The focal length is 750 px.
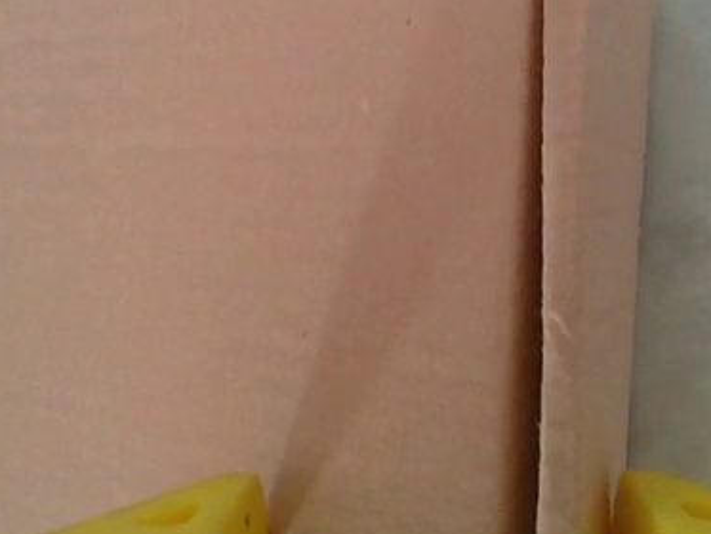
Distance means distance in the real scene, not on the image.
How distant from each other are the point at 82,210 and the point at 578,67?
0.08m

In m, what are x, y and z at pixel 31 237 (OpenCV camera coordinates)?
(-0.053, -0.005, 0.128)

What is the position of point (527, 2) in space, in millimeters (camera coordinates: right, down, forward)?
(19, -30, 82)

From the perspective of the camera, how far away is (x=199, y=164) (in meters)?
0.11

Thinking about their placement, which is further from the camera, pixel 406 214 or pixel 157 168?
pixel 157 168

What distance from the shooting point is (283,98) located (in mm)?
101

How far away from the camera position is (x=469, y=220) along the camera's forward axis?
86 millimetres

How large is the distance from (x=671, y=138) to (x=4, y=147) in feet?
0.36

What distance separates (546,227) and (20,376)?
93 mm

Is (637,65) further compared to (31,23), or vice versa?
(31,23)

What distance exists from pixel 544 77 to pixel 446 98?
0.01 meters

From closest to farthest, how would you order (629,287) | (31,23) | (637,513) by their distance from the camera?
(637,513) → (629,287) → (31,23)

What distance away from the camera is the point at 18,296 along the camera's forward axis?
129 mm

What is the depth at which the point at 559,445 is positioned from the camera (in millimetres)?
81

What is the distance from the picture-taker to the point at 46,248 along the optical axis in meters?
0.13

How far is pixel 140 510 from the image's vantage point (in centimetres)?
8.5

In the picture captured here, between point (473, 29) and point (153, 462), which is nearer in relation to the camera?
point (473, 29)

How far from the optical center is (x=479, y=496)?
84 mm

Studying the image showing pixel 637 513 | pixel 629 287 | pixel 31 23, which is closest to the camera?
pixel 637 513

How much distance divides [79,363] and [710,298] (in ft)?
0.32

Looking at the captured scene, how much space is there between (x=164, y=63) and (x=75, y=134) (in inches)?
0.83

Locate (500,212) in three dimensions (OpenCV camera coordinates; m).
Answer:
(0.016, -0.006, 0.083)

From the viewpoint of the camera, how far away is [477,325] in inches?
3.34
